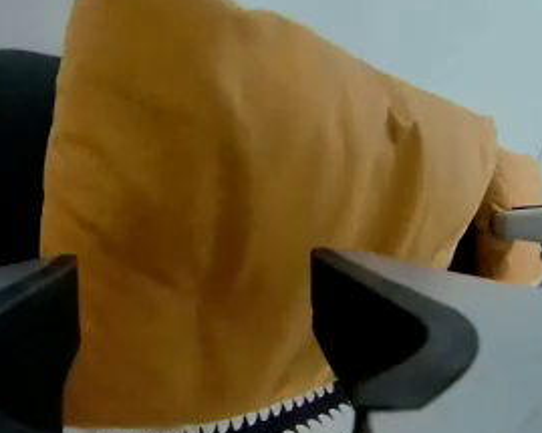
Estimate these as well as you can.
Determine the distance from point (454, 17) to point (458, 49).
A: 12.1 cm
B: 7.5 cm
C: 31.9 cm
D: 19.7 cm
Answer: B
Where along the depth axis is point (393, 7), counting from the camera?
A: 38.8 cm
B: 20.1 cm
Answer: A
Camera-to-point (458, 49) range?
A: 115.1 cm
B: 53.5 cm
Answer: B
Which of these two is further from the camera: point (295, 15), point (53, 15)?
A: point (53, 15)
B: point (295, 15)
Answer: B
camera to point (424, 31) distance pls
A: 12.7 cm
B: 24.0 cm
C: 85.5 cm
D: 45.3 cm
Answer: D
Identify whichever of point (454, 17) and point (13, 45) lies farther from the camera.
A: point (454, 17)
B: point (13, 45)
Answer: A
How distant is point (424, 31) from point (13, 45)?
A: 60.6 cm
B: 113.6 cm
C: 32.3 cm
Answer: A
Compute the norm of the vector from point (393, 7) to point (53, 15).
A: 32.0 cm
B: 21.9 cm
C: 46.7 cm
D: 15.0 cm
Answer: C
